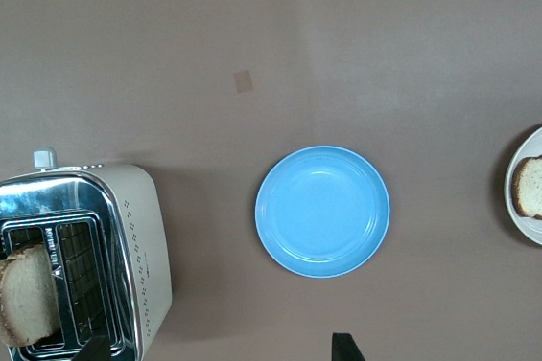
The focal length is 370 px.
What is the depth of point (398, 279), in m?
0.58
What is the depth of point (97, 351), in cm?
13.6
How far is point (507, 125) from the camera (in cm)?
55.1
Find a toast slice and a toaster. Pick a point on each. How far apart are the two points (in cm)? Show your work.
Toast slice: at (19, 283), depth ~ 37.7 cm
Toaster: at (94, 215), depth ~ 38.9 cm
Difference across the image ~ 10.0 cm
Depth difference = 38.9 - 37.7 = 1.2 cm
Straight-line distance = sqrt(difference across the image**2 + depth difference**2) = sqrt(10.0**2 + 1.2**2) = 10.1 cm
